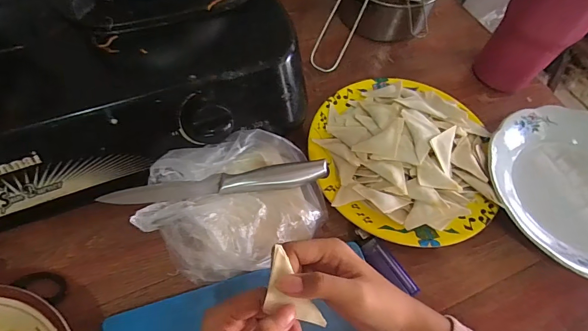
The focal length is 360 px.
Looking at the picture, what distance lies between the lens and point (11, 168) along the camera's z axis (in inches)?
11.85

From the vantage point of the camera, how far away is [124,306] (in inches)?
12.86

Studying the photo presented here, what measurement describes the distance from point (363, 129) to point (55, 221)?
1.123 feet

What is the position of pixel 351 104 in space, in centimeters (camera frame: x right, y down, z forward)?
(7.1, -7.6, 45.0)

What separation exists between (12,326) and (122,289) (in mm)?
84

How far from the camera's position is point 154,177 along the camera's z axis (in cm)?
34.8

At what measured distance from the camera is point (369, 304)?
250mm

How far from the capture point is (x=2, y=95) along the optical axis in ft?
1.278

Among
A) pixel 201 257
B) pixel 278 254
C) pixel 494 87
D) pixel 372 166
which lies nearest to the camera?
pixel 278 254

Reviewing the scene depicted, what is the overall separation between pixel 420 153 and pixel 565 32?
21.5 centimetres

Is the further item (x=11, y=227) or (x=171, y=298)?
(x=11, y=227)

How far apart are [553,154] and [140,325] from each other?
0.489 m

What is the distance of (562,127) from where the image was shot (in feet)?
1.437

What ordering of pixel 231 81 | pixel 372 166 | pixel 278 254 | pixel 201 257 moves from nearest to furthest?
pixel 278 254 → pixel 201 257 → pixel 231 81 → pixel 372 166

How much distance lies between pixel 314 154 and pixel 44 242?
0.952 ft

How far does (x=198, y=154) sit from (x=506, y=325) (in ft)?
1.100

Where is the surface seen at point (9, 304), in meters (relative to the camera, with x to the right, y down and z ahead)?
(-0.225, 0.110, 0.278)

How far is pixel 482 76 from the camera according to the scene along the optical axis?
50.2 cm

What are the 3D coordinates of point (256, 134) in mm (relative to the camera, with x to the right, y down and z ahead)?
(-38, -31, 359)

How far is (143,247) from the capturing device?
354mm

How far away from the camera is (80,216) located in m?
0.365

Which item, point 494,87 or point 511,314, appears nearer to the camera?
point 511,314
